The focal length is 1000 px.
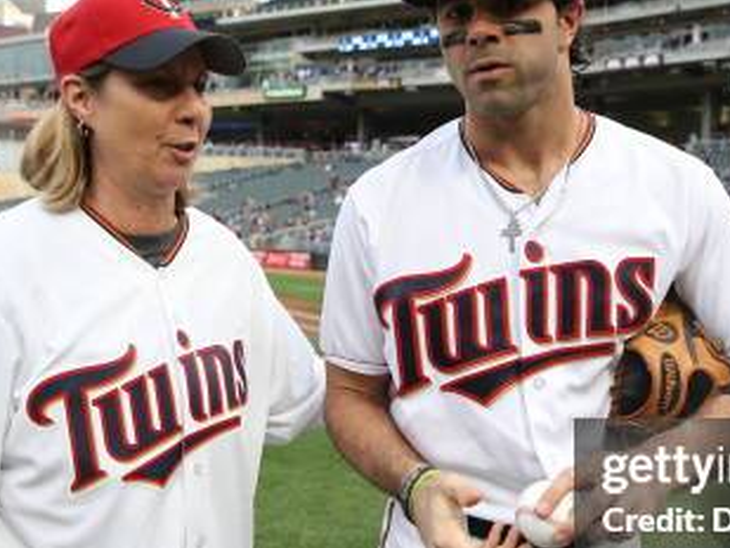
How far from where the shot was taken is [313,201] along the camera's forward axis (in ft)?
159

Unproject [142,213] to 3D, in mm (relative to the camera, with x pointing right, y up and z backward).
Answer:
(-487, 131, -2277)

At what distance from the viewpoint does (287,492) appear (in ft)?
24.6

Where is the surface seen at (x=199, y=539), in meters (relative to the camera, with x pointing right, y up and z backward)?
(-0.36, -0.58, -2.18)

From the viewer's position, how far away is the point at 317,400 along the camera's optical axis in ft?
8.70

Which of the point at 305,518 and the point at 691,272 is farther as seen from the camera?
the point at 305,518

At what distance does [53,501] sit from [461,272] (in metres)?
0.97

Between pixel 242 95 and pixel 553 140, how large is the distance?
63406 mm

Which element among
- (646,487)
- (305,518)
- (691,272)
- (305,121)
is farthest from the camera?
(305,121)

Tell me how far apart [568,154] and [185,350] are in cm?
98

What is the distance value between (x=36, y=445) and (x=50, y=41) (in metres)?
0.93

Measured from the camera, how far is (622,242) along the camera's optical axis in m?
2.19

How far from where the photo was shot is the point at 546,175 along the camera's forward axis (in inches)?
91.0

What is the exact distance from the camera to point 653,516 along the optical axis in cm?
191

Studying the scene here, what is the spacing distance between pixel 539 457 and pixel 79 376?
0.97 metres

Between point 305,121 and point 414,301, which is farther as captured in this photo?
point 305,121

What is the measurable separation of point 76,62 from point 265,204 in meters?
47.6

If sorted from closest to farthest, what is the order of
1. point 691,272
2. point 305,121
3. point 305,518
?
point 691,272
point 305,518
point 305,121

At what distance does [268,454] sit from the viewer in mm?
8709

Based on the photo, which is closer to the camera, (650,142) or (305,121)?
(650,142)

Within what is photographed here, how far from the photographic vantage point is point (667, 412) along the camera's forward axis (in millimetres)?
2171

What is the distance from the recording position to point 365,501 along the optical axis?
7.26m

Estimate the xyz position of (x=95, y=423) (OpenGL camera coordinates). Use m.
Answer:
(-0.54, -0.30, -2.06)
